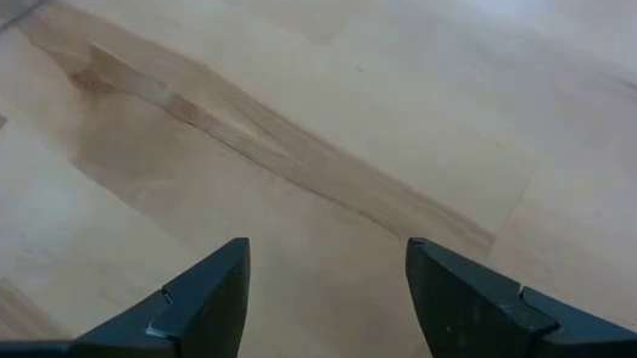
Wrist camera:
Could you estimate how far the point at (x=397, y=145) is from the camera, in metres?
That's 0.137 metres.
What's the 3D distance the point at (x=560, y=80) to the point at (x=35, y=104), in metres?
~0.197 metres
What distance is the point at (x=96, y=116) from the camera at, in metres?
0.150 metres.
